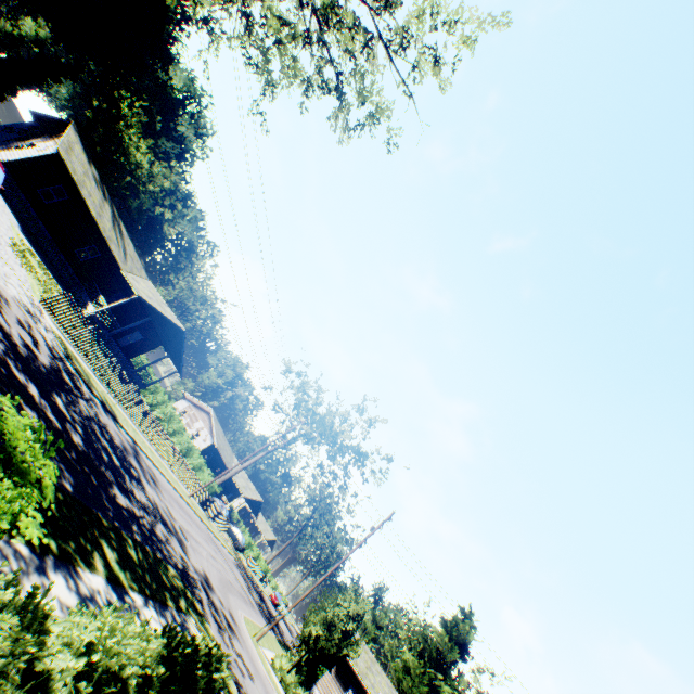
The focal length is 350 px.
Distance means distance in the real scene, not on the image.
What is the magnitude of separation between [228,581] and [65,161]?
32037mm

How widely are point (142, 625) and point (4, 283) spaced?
13.3 meters

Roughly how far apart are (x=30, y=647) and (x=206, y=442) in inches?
2031

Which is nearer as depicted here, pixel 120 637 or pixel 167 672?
pixel 120 637

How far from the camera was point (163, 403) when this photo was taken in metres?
41.7

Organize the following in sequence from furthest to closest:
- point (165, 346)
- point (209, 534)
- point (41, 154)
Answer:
point (165, 346), point (209, 534), point (41, 154)

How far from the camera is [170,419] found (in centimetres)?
4028

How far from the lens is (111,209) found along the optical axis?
32156 millimetres

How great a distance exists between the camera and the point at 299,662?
22.7m

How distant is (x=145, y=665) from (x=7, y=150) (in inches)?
1380

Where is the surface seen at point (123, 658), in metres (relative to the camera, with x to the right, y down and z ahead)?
(-3.17, 4.41, 4.91)

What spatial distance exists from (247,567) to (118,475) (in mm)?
45926

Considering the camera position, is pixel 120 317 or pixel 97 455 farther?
pixel 120 317

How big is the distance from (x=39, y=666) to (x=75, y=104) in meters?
103

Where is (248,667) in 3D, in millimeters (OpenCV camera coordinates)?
(-4490, 14660, 15875)

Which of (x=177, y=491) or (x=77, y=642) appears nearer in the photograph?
(x=77, y=642)

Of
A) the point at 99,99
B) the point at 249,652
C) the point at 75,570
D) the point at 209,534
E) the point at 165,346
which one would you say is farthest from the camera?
the point at 99,99

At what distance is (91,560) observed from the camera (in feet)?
23.5

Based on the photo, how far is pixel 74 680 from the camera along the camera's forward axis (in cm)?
431

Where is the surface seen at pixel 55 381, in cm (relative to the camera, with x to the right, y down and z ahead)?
(-1006, 118, 1199)

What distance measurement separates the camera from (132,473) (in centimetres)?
1527

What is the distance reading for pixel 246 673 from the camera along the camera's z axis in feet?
48.6

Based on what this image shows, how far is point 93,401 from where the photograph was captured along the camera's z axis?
15867mm
